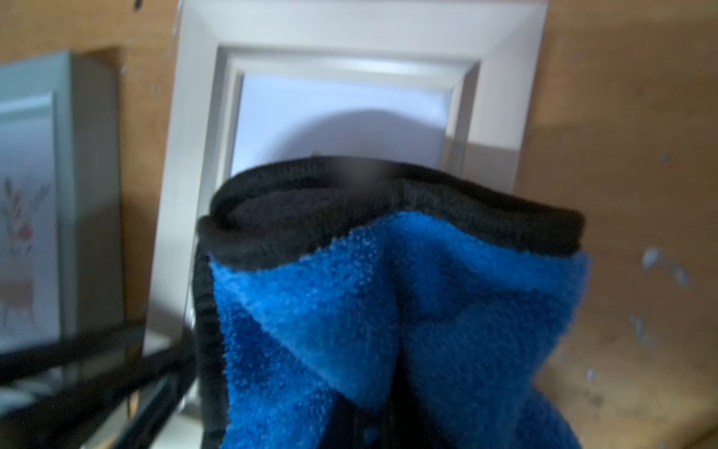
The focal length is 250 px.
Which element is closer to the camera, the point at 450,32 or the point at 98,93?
the point at 450,32

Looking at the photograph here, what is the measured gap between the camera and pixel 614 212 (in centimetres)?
9.4

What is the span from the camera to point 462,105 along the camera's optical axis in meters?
0.10

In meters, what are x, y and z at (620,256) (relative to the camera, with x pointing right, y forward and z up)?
(0.098, 0.094, -0.011)

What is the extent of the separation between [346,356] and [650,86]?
0.448ft

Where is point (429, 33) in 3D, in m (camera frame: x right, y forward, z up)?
(0.028, 0.100, 0.071)

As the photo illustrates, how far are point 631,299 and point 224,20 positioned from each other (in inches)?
7.95

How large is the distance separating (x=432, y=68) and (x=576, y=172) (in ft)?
0.22

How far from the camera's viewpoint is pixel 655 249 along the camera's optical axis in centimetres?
9.1

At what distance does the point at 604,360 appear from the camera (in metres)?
0.10

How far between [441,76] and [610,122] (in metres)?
0.07

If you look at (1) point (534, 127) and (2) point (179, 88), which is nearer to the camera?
(1) point (534, 127)

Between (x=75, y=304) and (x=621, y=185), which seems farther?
(x=75, y=304)

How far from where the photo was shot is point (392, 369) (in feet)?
0.23

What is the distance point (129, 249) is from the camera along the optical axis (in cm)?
14.2

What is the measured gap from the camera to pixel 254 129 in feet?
0.40

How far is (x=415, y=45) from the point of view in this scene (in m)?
0.10
